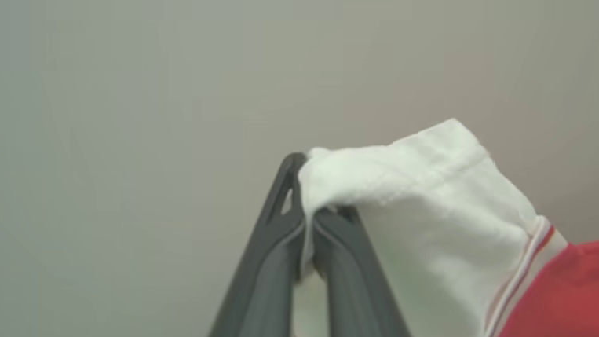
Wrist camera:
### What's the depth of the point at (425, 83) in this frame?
The point at (425, 83) is at a depth of 0.377 metres.

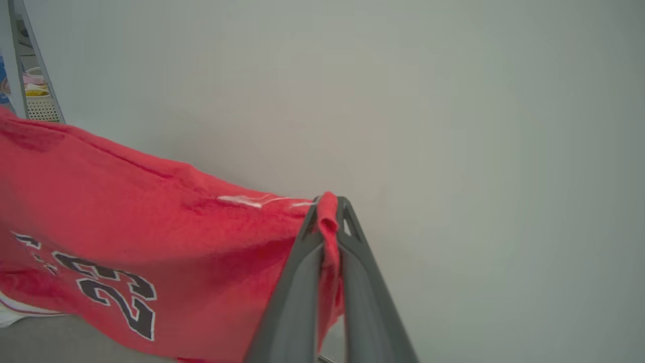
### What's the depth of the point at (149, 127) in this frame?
The point at (149, 127) is at a depth of 0.395 metres.

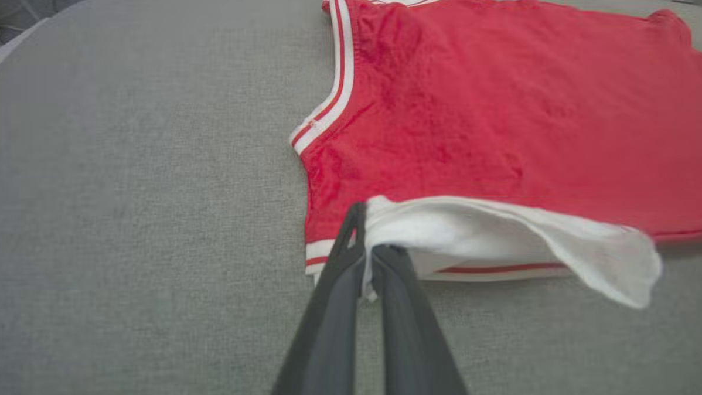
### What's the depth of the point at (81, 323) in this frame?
The point at (81, 323) is at a depth of 0.149 metres.

